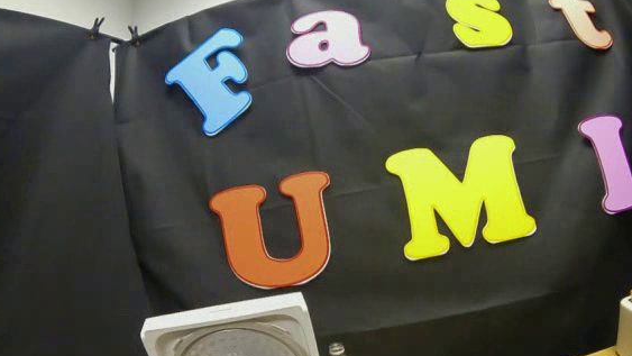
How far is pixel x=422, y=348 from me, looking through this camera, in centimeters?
That's 72cm.

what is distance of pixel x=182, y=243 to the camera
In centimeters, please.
Roughly 88cm.

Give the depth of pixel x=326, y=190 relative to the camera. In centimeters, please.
85cm from the camera.

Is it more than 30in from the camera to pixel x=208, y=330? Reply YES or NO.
NO

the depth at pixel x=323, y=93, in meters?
I'd estimate 0.90m.

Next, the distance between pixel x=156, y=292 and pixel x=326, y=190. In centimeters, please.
Roughly 56cm in a straight line.

